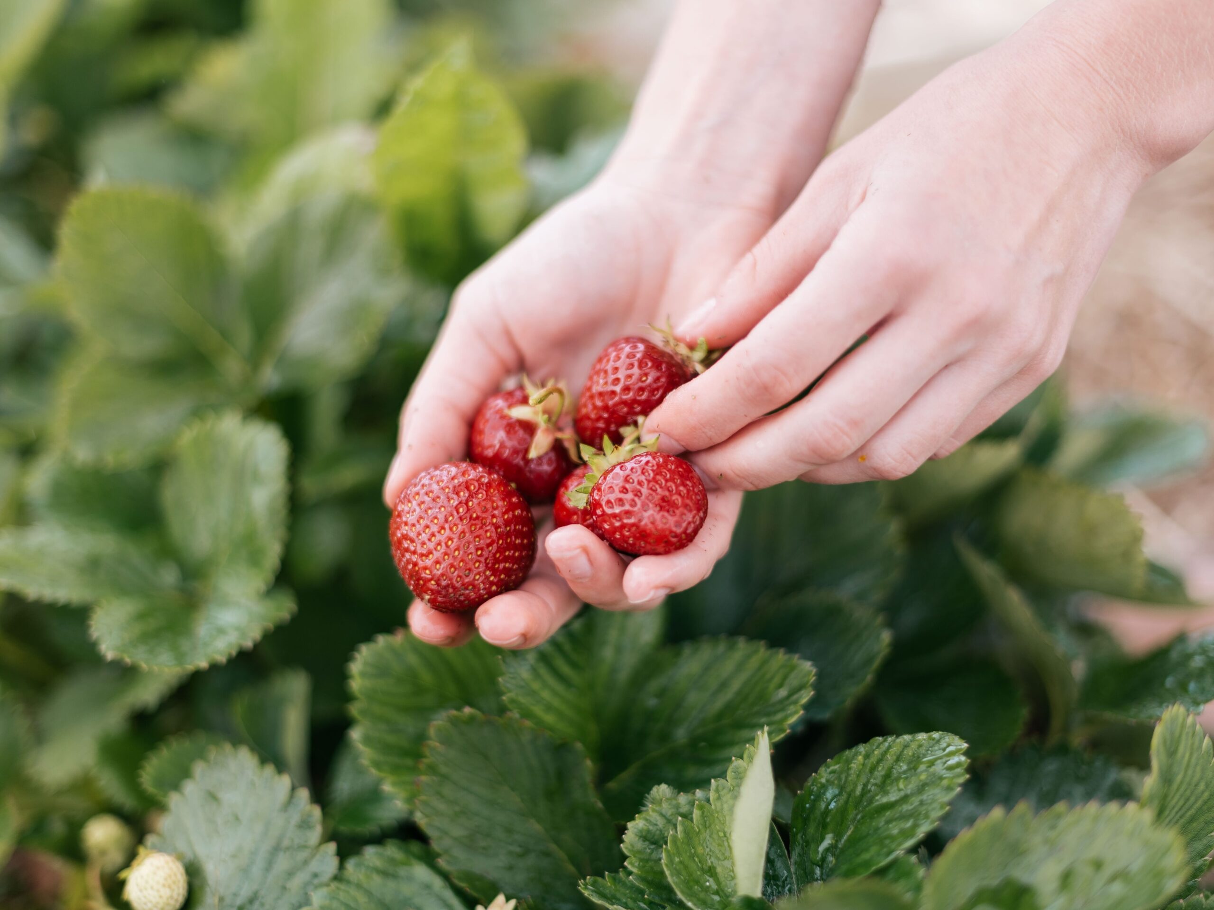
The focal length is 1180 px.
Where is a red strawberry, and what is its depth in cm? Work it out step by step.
Pixel: (462, 537)
Edges: (453, 461), (470, 608)
Apparent span = √((470 - 453)² + (608 - 461)²) = 148 px
Actual span ≈ 3.2 cm
Depth = focal length · actual span / apparent span = 1180 · 3.2 / 148 = 25.5 cm
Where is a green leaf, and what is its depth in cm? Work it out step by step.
Pixel: (452, 166)
Edges: (452, 283), (459, 42)
Apparent span = √((459 - 452)² + (283 - 42)²) = 241 px
Actual span ≈ 7.1 cm
Depth = focal length · actual span / apparent span = 1180 · 7.1 / 241 = 34.8 cm
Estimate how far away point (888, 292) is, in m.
0.23
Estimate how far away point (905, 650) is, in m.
0.32
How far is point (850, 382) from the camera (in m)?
0.23
